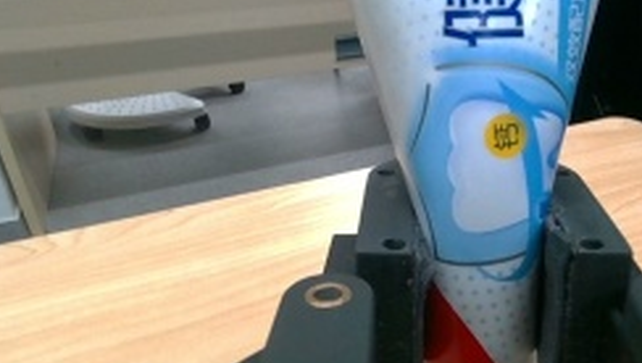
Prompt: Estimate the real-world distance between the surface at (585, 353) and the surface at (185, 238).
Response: 0.34 meters

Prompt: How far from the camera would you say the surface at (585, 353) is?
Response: 0.08 meters

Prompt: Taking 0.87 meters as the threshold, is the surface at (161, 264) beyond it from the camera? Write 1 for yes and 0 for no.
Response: 0

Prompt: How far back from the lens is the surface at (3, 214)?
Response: 1.48 meters

